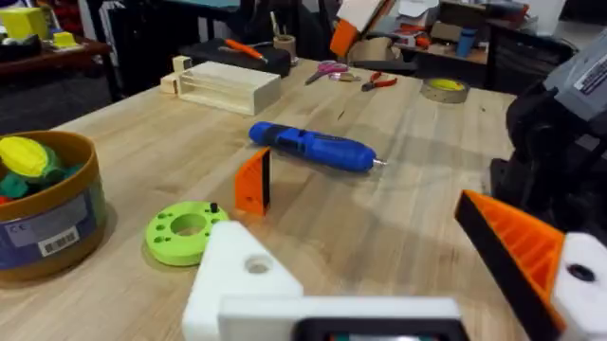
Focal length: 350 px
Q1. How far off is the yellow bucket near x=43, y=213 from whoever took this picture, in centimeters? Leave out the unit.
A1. 29.4

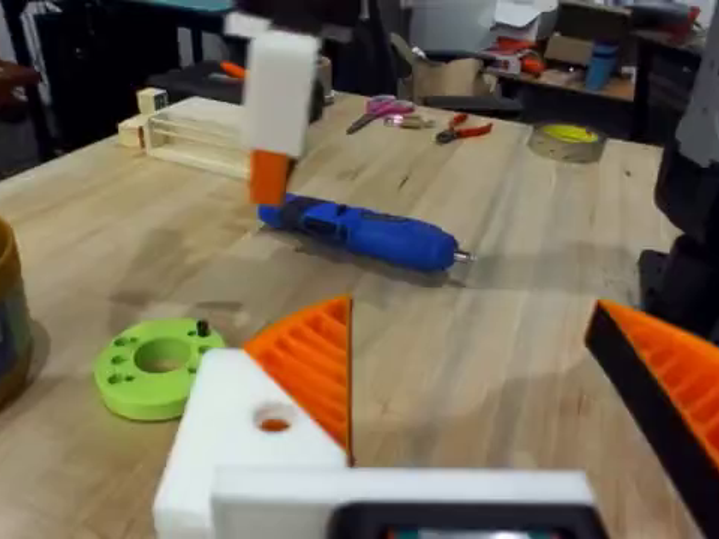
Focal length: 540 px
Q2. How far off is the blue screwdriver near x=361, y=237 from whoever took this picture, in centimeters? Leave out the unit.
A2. 51.6

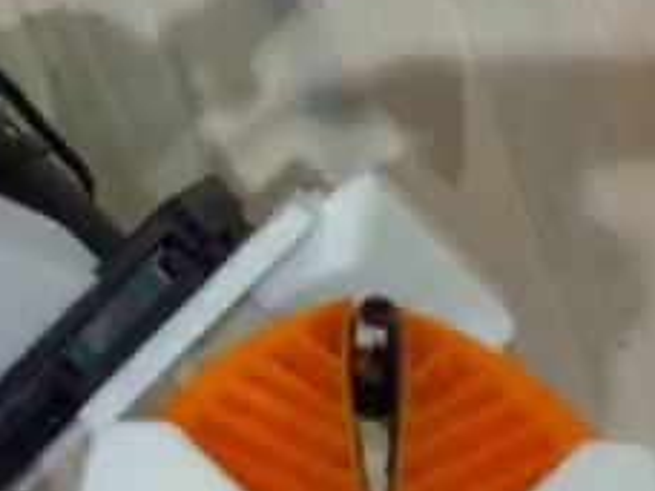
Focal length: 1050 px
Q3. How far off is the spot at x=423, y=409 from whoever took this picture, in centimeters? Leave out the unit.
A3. 17.2

